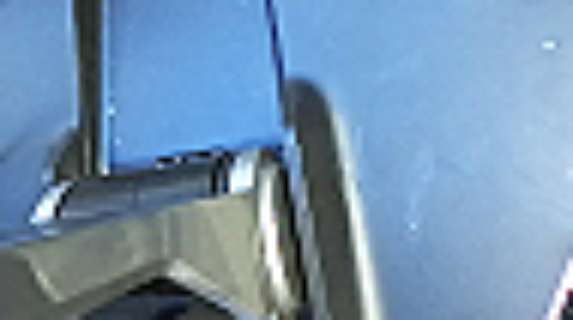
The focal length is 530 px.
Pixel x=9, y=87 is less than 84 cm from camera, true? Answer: Yes
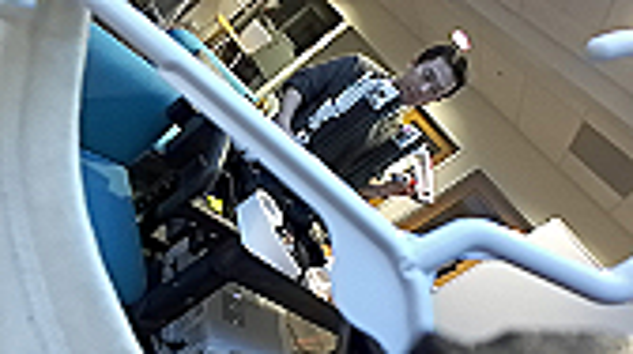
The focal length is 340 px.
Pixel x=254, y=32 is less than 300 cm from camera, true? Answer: No
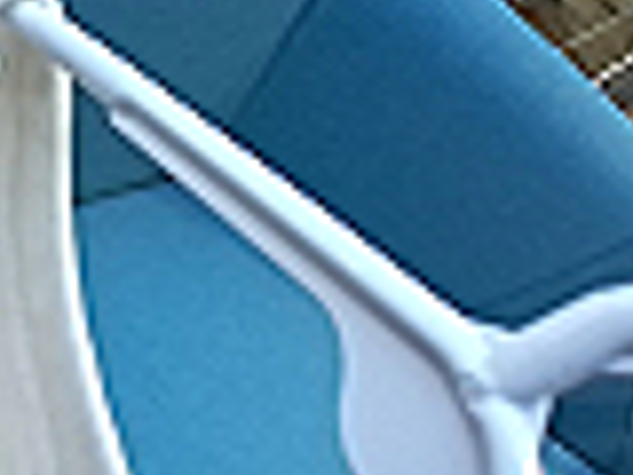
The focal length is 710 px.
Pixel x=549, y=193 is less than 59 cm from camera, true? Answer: No
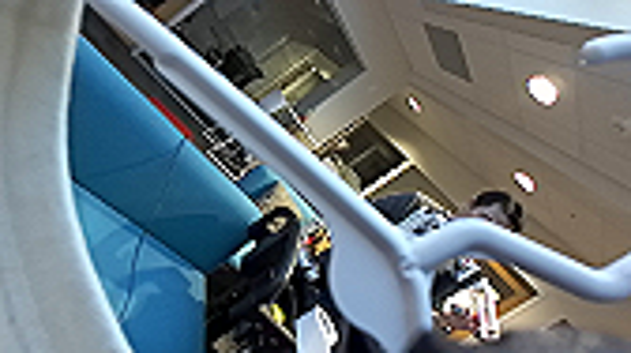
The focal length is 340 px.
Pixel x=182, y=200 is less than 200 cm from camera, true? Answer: Yes
